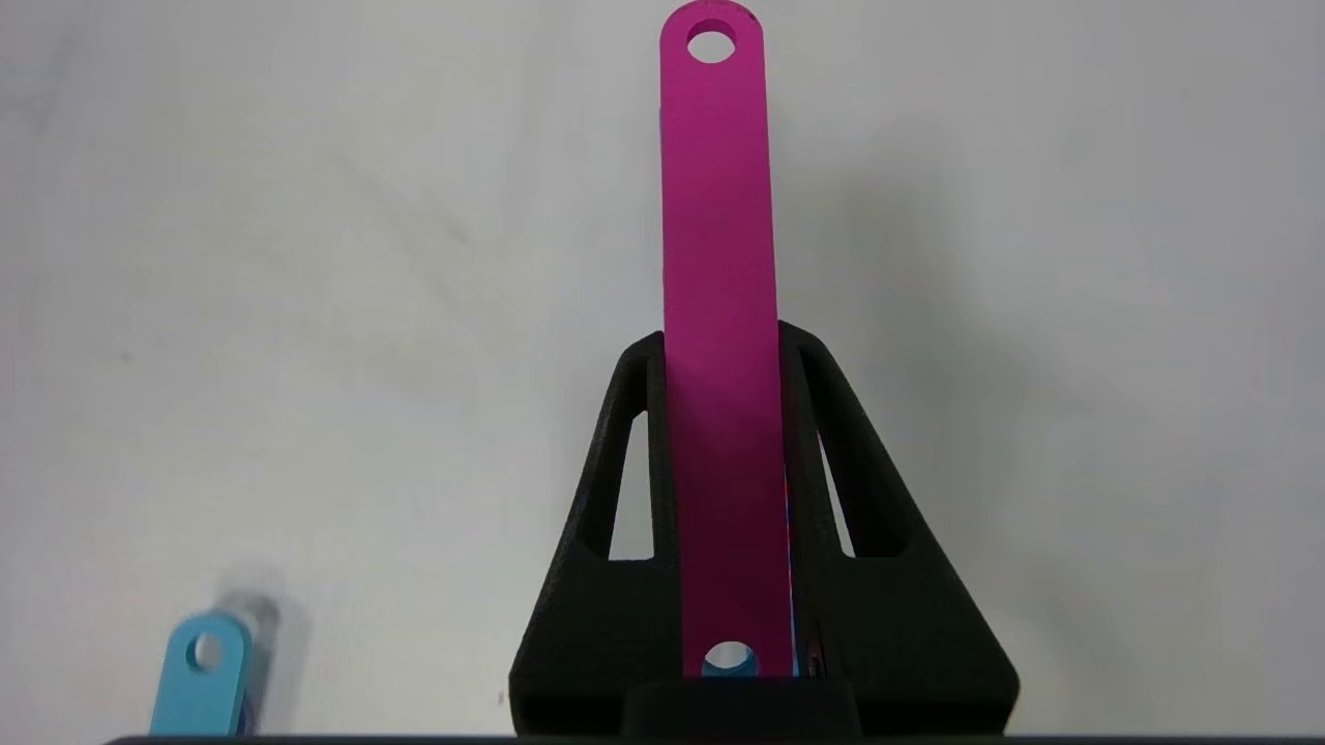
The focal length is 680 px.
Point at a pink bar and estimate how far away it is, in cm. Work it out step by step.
Location: (719, 280)
Endpoints: (664, 341), (778, 336)
Apparent span = √((778 - 664)² + (341 - 336)²) = 114 px
Actual span ≈ 2.0 cm
Distance = focal length · actual span / apparent span = 680 · 2.0 / 114 = 11.9 cm
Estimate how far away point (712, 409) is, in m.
0.120
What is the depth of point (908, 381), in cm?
19.0
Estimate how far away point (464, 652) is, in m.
0.181
